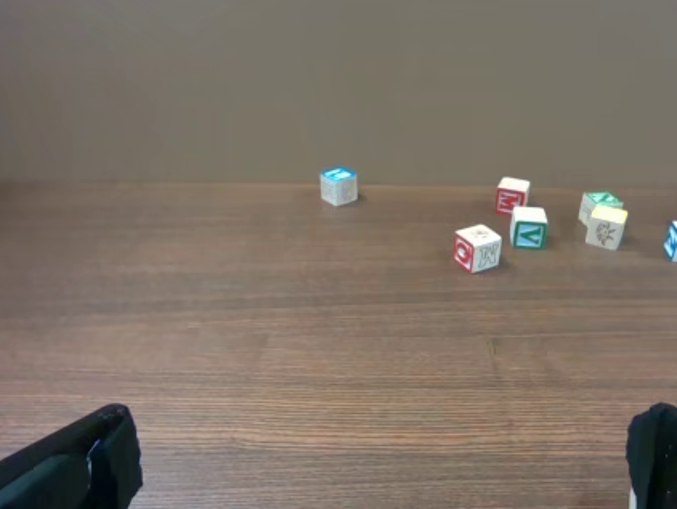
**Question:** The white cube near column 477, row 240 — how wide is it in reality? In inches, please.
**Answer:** 1.5in, roughly.

